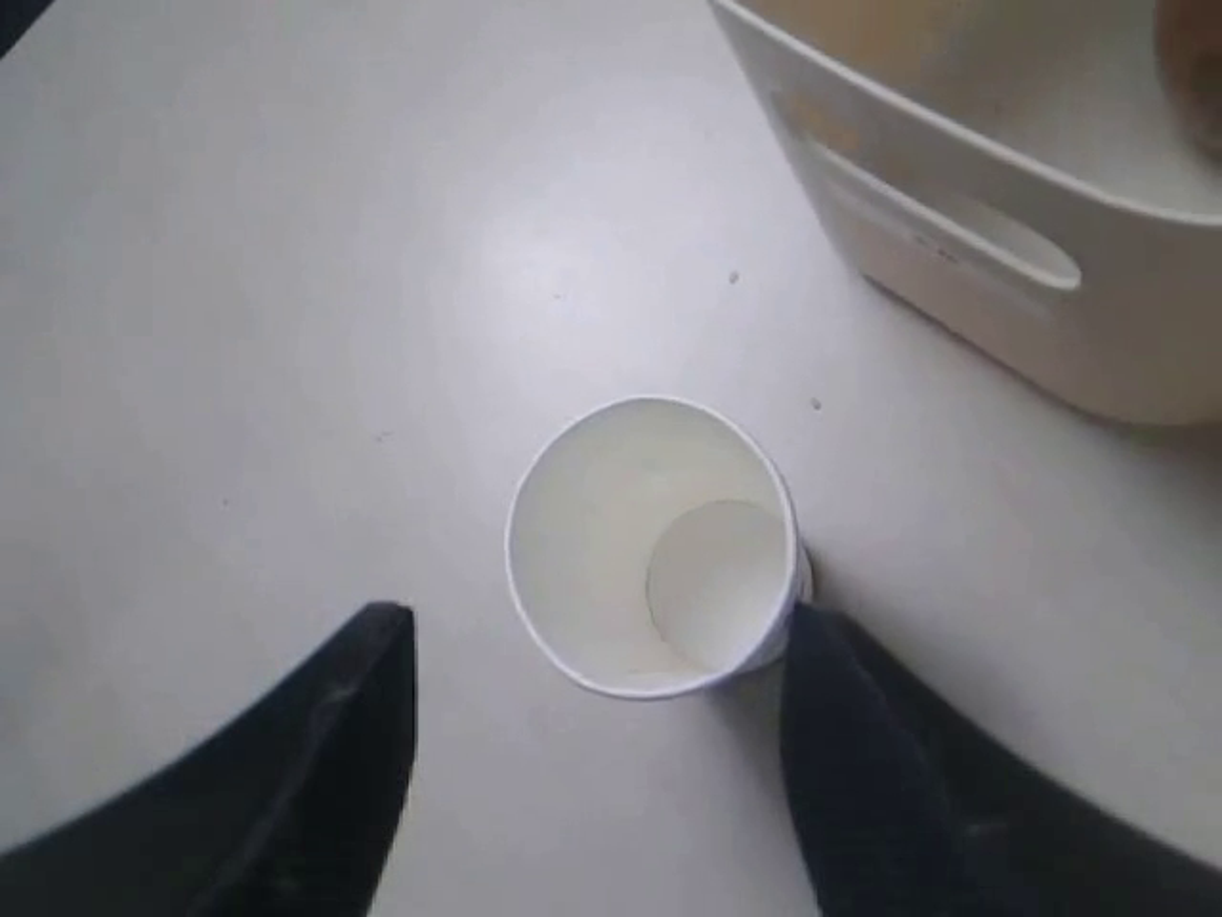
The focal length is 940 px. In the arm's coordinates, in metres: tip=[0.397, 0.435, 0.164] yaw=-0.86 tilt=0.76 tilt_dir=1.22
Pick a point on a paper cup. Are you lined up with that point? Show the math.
Paper cup: pixel (655, 554)
Going straight down, the gripper lands at: (854, 691)
Gap right in the picture: about -0.063 m
Gap up in the picture: about 0.042 m
Picture right, in the arm's axes = (cos(yaw), sin(yaw)) = (cos(-0.86), sin(-0.86)) = (0.652, -0.758)
Picture up, in the arm's axes = (-sin(yaw), cos(yaw)) = (0.758, 0.652)
Move = gap right * picture right + gap up * picture up = -0.063 * (0.652, -0.758) + 0.042 * (0.758, 0.652) = (-0.009, 0.075) m
Target = tip + move = (0.397, 0.435) + (-0.009, 0.075) = (0.388, 0.510) m
Distance to move = sqrt((-0.009)^2 + 0.075^2) = 0.076 m
Lined up (within 0.02 m)? 0.076 >= 0.02, so no
